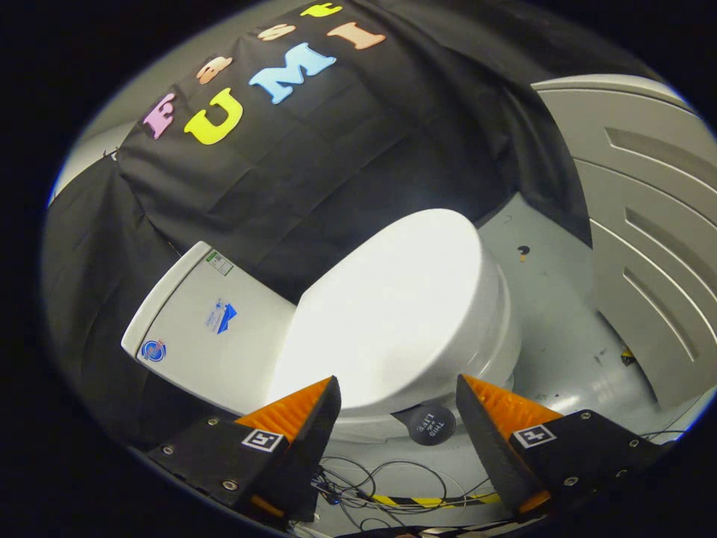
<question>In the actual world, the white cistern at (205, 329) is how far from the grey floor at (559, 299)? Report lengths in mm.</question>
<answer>867 mm</answer>
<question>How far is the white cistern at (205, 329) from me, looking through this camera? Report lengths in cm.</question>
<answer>41.7 cm</answer>
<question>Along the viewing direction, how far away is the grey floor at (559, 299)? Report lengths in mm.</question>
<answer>495 mm</answer>
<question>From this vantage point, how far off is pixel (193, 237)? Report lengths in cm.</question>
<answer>104.7 cm</answer>
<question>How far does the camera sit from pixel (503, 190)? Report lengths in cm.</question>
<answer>103.3 cm</answer>
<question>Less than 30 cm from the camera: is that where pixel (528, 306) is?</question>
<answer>no</answer>
